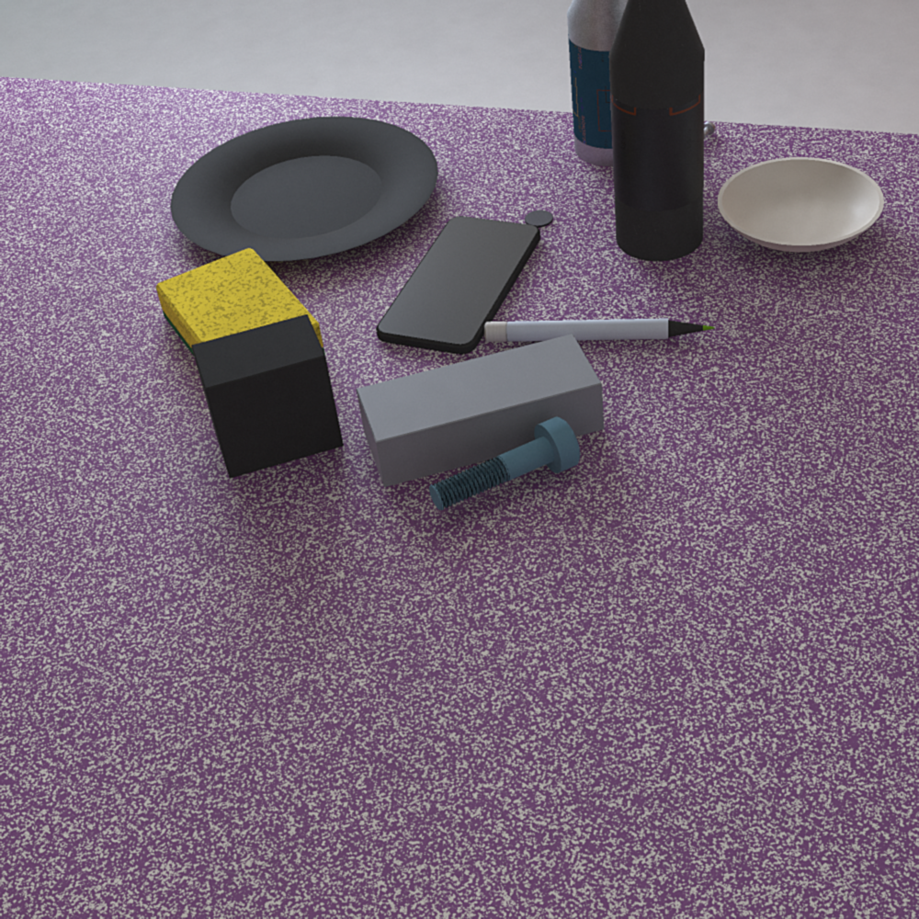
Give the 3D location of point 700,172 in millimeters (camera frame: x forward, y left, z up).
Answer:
(988, -159, 189)

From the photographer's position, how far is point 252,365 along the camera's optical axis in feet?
2.821

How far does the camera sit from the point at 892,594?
77.5 centimetres

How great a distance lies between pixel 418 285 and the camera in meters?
1.010

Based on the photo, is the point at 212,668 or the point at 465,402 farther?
the point at 465,402

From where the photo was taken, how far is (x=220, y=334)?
0.959 metres

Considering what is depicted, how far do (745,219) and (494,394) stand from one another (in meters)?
0.272

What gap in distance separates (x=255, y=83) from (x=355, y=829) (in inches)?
109.04

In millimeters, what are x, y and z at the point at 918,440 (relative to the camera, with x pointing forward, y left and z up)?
(859, -263, 11)

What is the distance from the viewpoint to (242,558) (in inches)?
33.19

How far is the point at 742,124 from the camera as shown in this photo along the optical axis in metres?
1.140

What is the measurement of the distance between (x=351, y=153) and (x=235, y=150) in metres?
0.091

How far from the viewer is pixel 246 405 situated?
34.02 inches

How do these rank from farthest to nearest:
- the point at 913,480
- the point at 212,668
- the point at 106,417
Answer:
the point at 106,417
the point at 913,480
the point at 212,668

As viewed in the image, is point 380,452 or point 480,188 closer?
point 380,452

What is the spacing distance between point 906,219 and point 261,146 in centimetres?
48.7

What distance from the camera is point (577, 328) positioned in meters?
0.952
